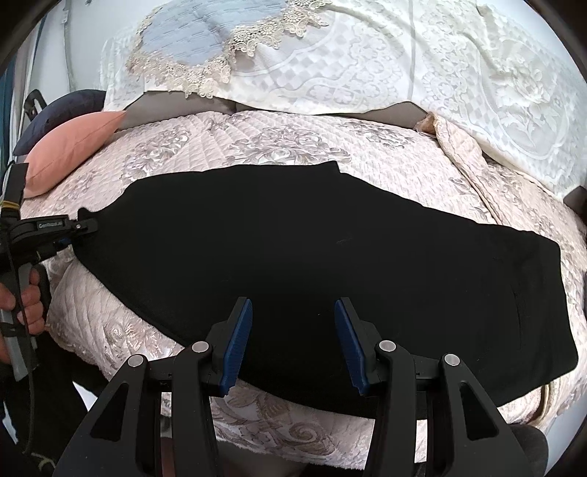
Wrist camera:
**distance from camera to pixel 397,327? Roughly is fine.**
13 cm.

**Distance of pixel 185,87 from the lens? Roughly is fine.**
49 cm.

**Guess how far pixel 452,291 is from the lens. Roughly is fine.**
14 cm.

**What's the z-distance of pixel 335,224 from the camera? Roughly is fine.**
19 cm.

